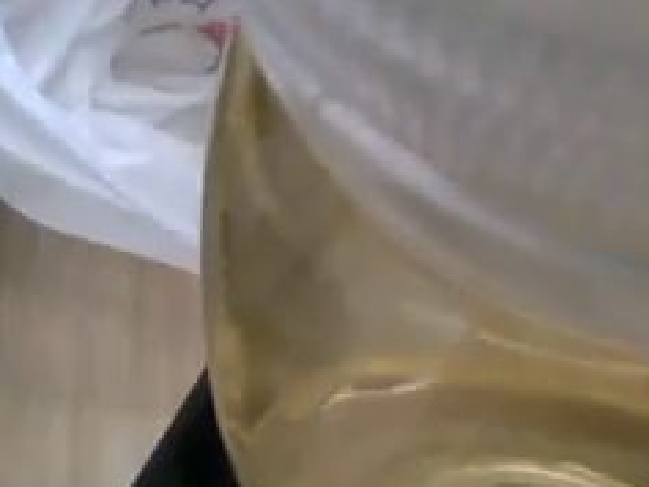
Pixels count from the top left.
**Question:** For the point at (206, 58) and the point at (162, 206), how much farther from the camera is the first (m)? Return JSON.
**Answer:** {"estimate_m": 0.142}

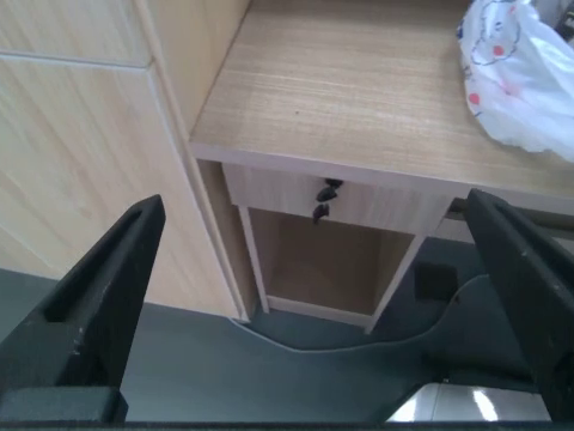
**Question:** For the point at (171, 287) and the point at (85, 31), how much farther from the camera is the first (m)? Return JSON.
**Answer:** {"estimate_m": 0.550}

